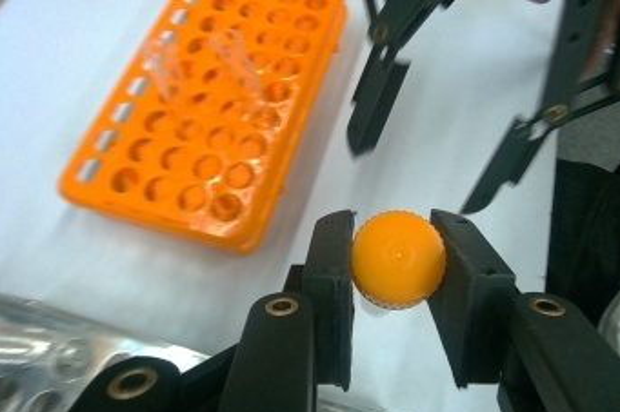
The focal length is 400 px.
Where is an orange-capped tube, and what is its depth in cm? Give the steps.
Pixel: (399, 249)
Edge pixels: (398, 211), (398, 307)
Size in pixels = 307 − 211 = 96 px
True size ≈ 2.1 cm
Depth = focal length × true size ÷ size in pixels = 400 × 2.1 ÷ 96 = 8.8 cm
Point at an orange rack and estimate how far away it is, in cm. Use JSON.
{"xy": [179, 166], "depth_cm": 25.2}
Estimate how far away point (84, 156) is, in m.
0.246
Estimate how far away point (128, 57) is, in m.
0.335
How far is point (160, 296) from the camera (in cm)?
26.5
